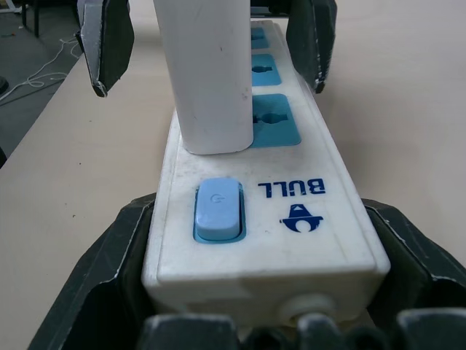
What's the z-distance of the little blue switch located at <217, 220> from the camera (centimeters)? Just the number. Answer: 7
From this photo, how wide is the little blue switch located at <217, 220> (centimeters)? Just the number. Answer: 1
